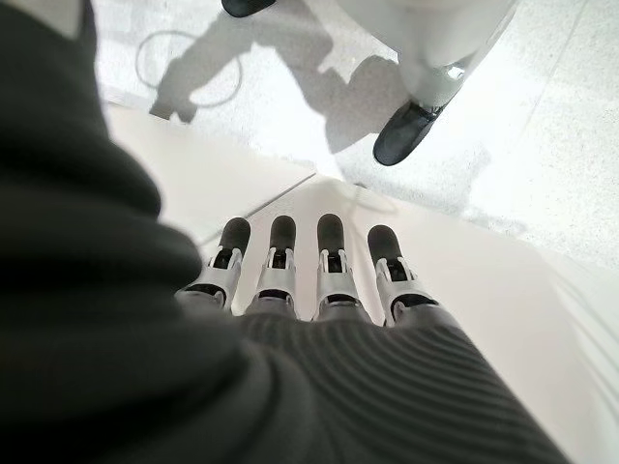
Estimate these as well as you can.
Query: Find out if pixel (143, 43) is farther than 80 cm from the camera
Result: No.
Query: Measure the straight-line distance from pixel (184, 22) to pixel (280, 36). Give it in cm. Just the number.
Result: 18
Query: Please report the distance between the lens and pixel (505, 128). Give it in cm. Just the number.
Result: 46
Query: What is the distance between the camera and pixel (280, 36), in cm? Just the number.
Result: 49
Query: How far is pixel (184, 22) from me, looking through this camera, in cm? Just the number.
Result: 52
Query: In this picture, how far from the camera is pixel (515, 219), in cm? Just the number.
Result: 50
